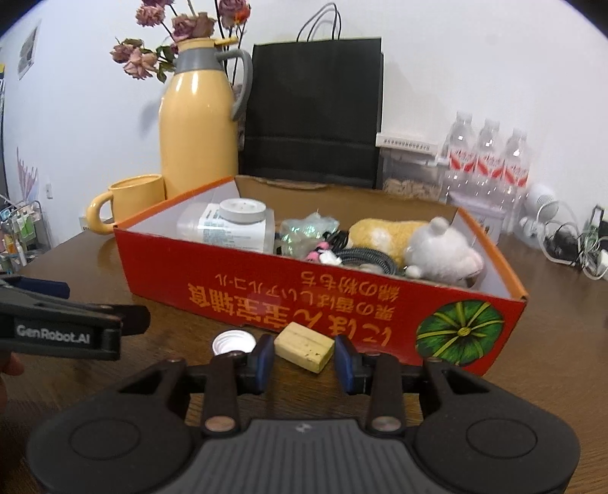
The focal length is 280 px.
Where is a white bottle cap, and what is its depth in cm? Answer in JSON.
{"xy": [237, 209], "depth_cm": 22.1}
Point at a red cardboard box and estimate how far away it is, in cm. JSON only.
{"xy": [408, 319], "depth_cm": 16.4}
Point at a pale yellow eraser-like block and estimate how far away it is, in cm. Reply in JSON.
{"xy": [300, 345], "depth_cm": 14.6}
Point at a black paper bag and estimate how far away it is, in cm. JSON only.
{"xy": [313, 122], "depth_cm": 45.2}
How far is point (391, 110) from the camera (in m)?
0.489
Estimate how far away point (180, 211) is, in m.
0.292
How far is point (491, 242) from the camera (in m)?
0.214
